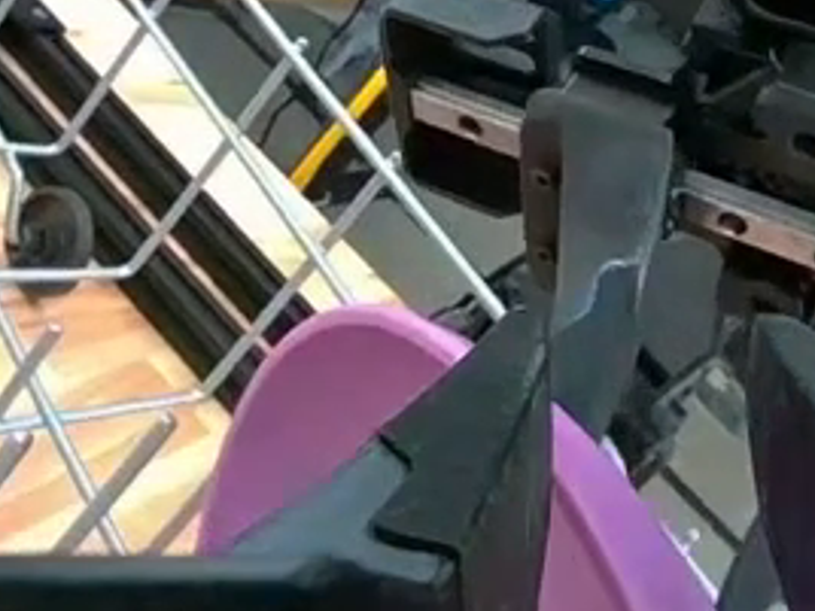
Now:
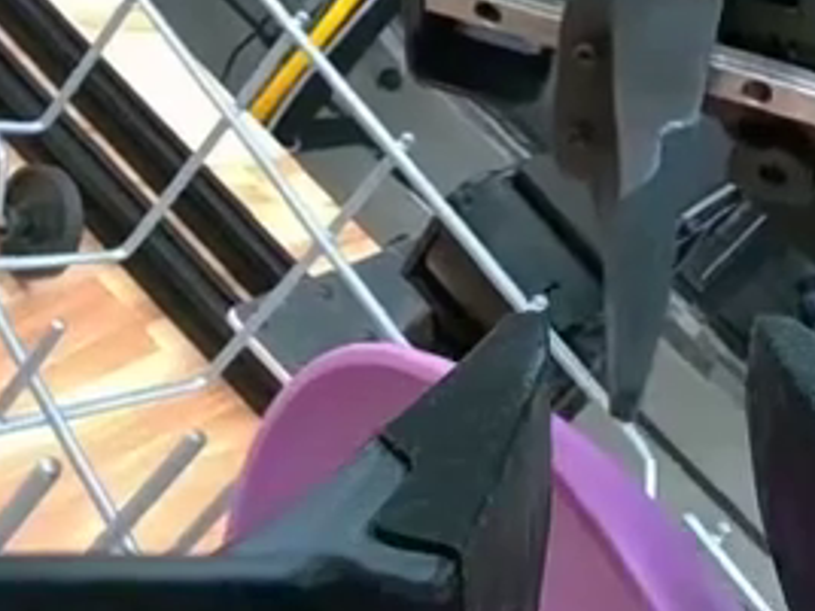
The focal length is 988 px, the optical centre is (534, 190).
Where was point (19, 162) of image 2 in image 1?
[32, 185]
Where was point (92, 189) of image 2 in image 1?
[99, 217]
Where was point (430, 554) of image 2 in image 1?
on the gripper
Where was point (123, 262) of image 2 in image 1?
[123, 282]
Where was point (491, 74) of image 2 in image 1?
moved
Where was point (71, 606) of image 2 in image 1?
on the gripper
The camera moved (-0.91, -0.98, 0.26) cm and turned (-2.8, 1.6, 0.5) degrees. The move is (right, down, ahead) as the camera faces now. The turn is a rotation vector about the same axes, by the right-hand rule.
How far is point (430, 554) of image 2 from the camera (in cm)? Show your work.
In image 1: it moves with the camera, so can't triangulate
Depth by eye ≈ 5.8 cm
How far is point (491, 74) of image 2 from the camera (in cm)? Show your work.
In image 1: it moved, so can't triangulate
Depth by eye ≈ 23.5 cm
